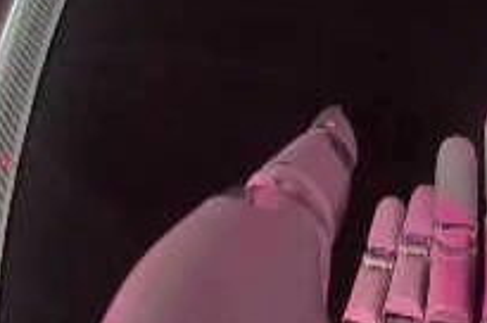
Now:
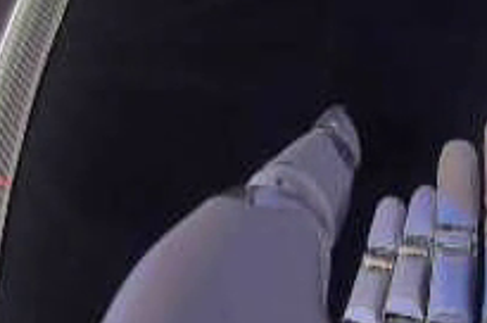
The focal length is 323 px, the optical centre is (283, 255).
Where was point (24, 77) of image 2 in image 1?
[29, 58]
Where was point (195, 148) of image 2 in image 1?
[201, 126]
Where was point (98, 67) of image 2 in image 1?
[103, 47]
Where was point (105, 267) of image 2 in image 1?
[112, 243]
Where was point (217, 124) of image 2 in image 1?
[222, 102]
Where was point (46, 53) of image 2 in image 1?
[50, 34]
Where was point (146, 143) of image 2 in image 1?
[152, 121]
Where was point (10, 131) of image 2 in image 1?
[15, 112]
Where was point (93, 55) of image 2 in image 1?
[98, 35]
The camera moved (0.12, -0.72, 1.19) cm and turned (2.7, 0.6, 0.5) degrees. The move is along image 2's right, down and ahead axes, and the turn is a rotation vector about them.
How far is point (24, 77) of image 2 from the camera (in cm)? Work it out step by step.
In image 1: (29, 58)
Lens distortion: too large to triangulate
Estimated depth ~ 101.4 cm
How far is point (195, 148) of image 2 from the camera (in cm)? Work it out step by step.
In image 1: (201, 126)
Lens distortion: too large to triangulate
Estimated depth ~ 61.0 cm
